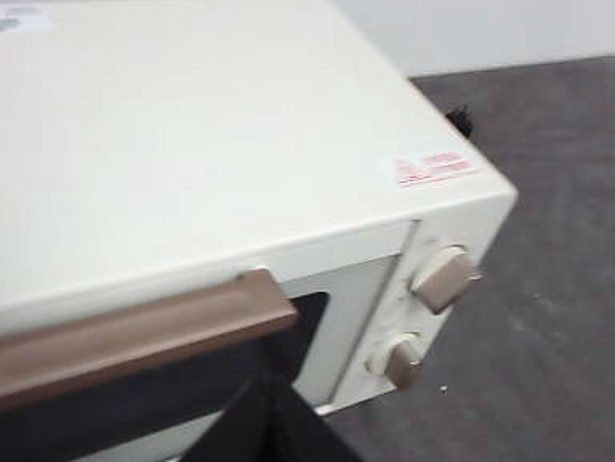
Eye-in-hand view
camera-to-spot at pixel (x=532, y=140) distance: 823 millimeters
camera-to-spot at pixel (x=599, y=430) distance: 544 millimeters
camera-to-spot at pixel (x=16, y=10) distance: 391 millimeters
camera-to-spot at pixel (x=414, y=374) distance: 438 millimeters
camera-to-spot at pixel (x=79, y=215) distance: 289 millimeters
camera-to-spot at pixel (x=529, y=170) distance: 778 millimeters
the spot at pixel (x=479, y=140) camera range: 799 millimeters
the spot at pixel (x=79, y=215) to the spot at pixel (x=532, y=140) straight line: 639 millimeters
